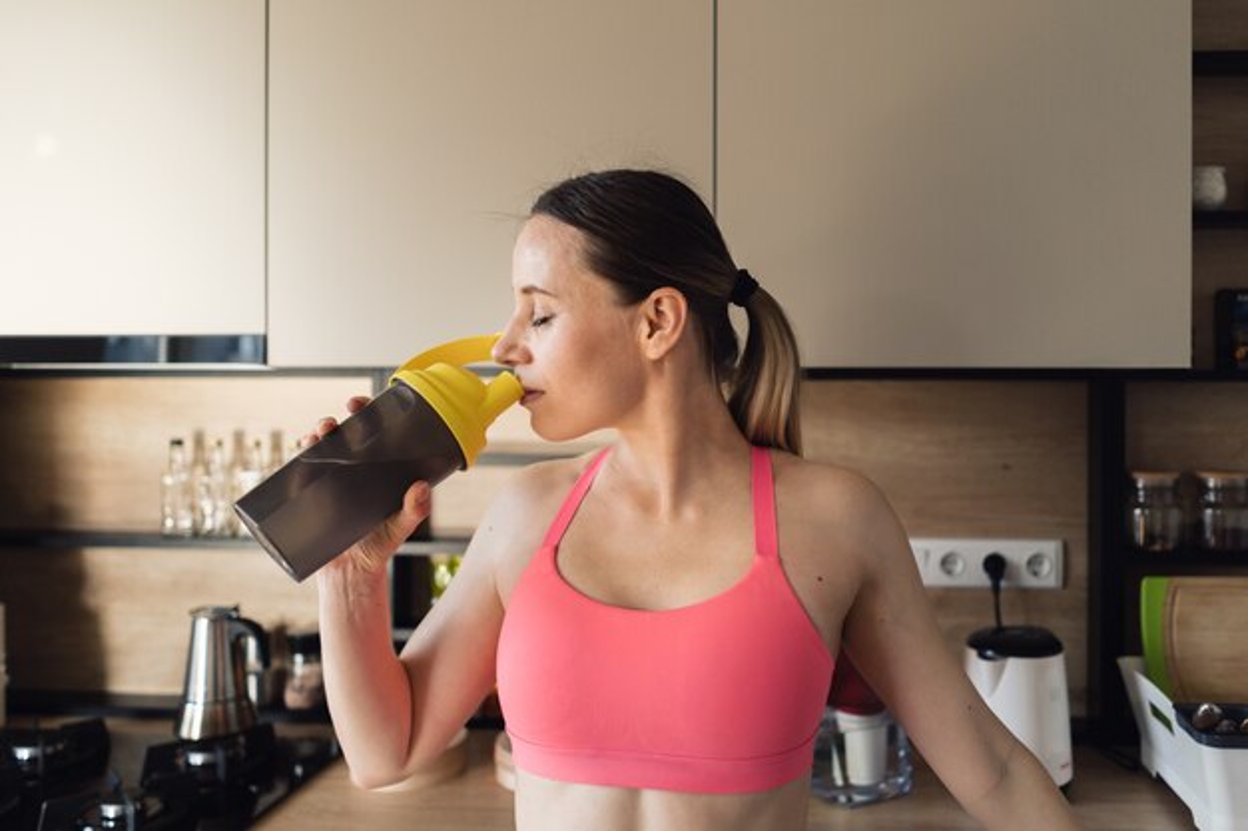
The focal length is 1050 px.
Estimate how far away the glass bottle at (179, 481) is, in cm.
198.1
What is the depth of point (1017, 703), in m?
1.57
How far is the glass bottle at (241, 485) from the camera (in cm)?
196.7
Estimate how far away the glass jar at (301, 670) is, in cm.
190.1
